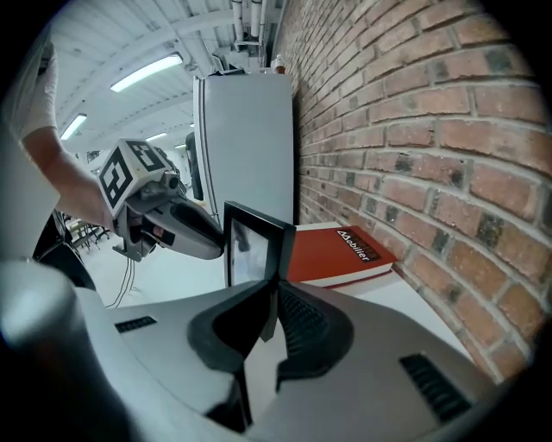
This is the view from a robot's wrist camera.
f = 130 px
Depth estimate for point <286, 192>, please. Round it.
~80 centimetres
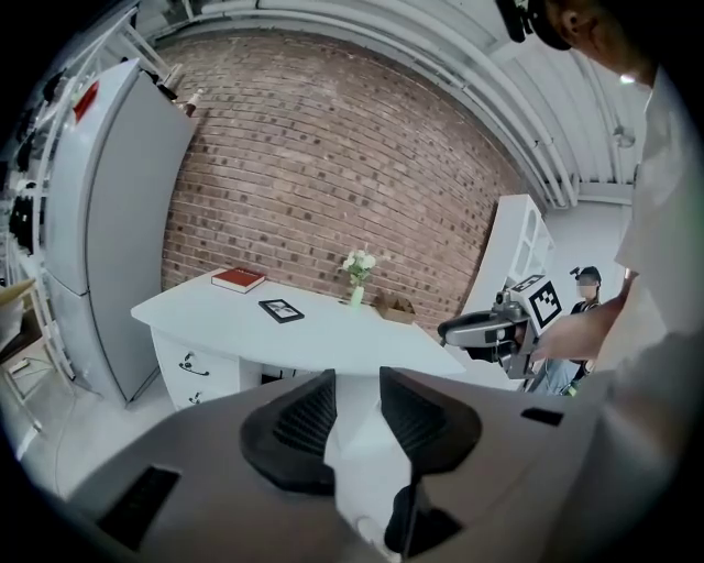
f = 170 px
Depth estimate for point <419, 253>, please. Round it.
~106 centimetres
